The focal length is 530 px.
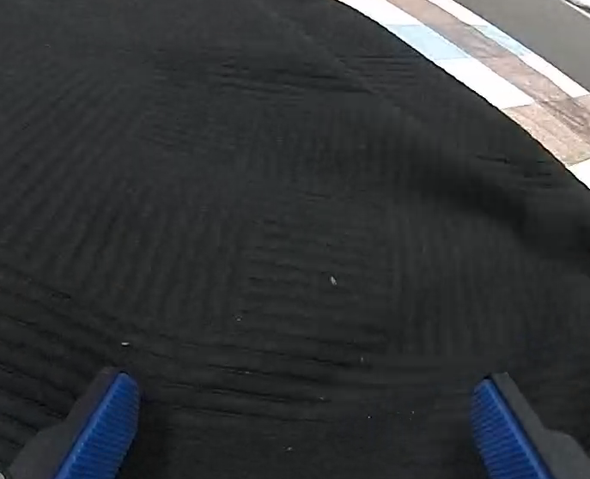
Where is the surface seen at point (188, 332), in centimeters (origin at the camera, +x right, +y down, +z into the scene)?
(-2.9, 2.5, 14.2)

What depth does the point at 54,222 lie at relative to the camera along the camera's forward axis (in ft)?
0.504

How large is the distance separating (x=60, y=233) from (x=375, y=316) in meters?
0.100

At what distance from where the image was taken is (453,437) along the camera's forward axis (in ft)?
0.435

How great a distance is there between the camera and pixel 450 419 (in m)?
0.137

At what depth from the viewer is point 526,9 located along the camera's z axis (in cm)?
55.8

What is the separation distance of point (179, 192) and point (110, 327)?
58mm

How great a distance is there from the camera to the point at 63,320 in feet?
0.438

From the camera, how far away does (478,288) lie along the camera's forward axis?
0.574ft

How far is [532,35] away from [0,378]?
63.7 centimetres

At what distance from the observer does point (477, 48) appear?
1.550 ft

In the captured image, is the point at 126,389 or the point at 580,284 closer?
the point at 126,389

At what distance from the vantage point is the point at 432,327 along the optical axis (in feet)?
0.525

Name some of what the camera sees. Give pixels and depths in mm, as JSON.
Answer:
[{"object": "black ribbed knit garment", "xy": [233, 170], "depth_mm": 193}]

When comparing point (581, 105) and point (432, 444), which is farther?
point (581, 105)

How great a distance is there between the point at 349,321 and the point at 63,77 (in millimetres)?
159

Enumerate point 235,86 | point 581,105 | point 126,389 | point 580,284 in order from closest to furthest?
point 126,389
point 580,284
point 235,86
point 581,105

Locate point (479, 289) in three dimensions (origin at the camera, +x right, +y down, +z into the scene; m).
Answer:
(0.063, 0.017, 0.174)
